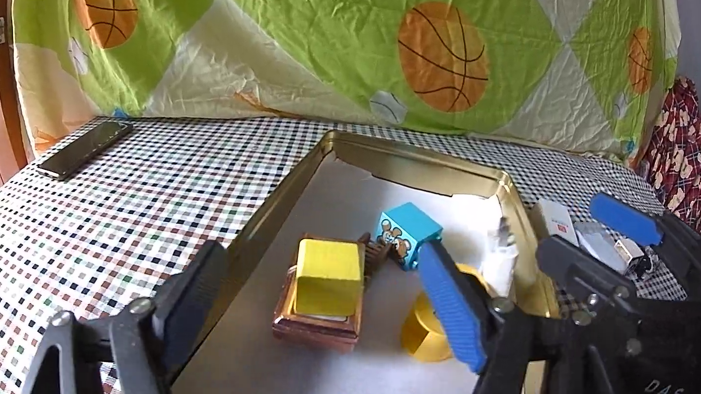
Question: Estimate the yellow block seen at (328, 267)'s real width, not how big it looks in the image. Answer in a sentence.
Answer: The yellow block seen at (328, 267) is approximately 0.028 meters in width.

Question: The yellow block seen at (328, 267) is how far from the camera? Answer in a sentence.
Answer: The distance between the lens and the yellow block seen at (328, 267) is 0.128 meters.

